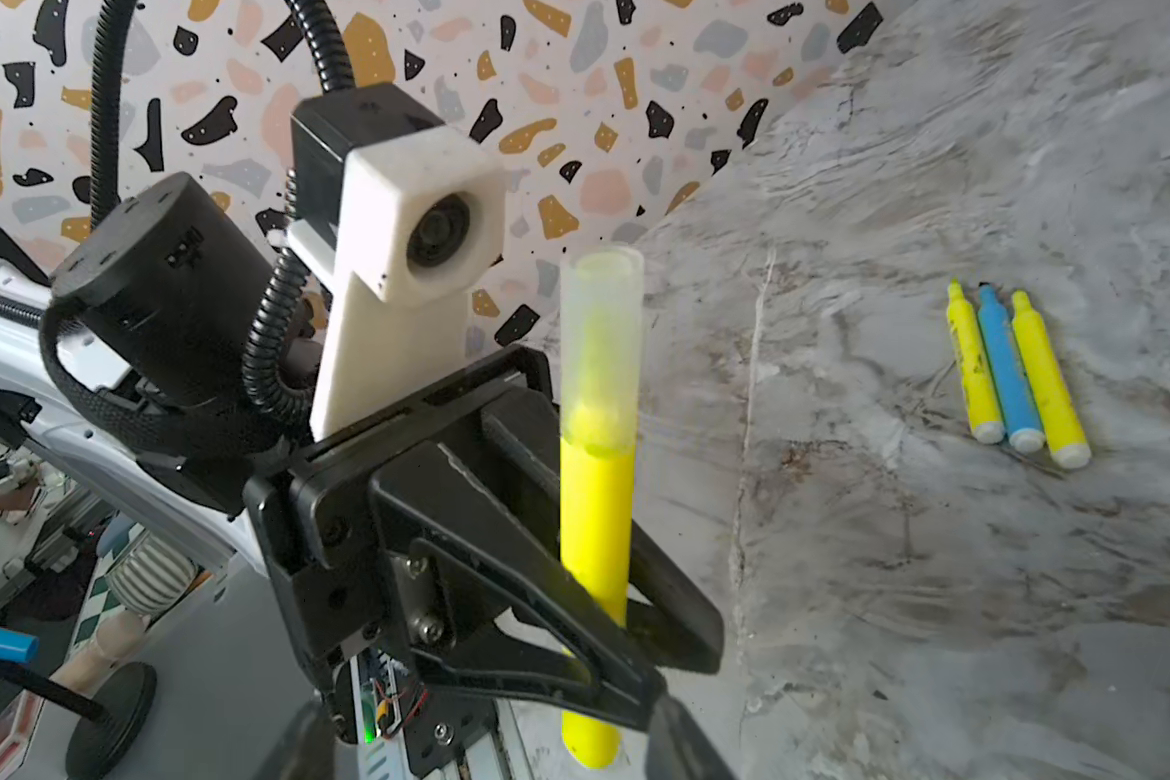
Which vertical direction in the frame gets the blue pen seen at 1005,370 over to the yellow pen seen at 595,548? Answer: down
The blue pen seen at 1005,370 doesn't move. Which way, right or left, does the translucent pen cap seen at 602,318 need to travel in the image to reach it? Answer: right
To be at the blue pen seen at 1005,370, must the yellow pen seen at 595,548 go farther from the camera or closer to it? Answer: farther
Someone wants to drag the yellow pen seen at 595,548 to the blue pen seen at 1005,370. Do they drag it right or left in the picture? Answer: right
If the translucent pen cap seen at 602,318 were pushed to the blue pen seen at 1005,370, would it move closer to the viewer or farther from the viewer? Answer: farther
